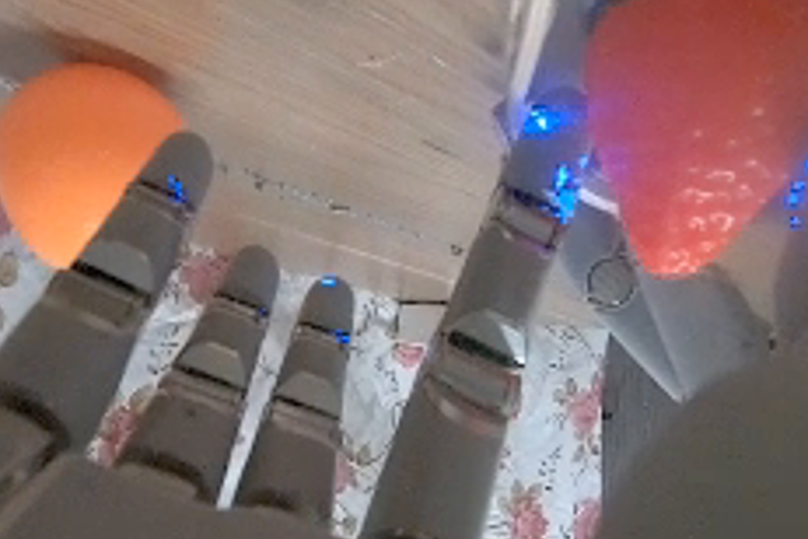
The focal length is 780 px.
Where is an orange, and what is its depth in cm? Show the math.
Position in the image: (89, 120)
Opposite edges: (9, 219), (130, 73)
Apparent span = √((130 - 9)² + (219 - 73)²) = 190 px
Physical span ≈ 6.4 cm
Depth = focal length · physical span / apparent span = 780 · 6.4 / 190 = 26.3 cm
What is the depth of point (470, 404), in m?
0.120
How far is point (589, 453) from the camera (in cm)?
109.5
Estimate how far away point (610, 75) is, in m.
0.127
